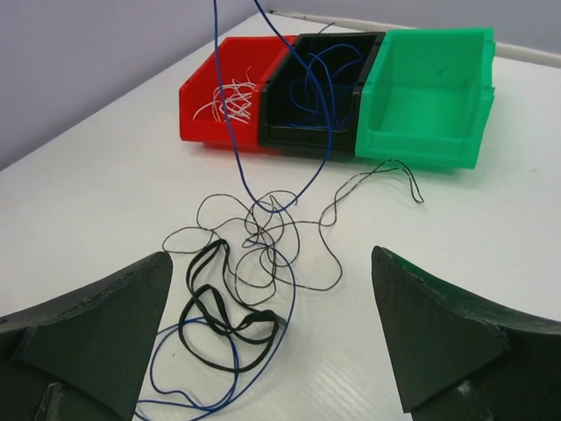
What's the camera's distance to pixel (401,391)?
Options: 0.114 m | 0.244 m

0.114 m

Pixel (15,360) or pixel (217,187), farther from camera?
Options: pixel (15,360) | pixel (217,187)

pixel (217,187)

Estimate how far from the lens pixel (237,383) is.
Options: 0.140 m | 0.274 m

0.274 m

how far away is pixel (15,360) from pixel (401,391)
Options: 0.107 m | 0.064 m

0.107 m

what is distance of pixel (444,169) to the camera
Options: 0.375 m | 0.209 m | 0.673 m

0.375 m

